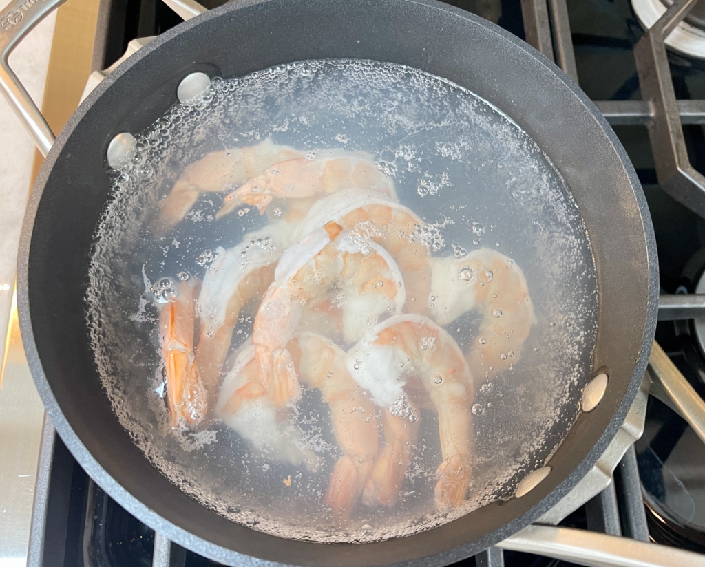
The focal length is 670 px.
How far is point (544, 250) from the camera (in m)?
0.287
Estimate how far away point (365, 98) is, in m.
0.306
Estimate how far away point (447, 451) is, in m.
0.259
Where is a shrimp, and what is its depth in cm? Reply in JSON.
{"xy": [409, 384], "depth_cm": 26.6}
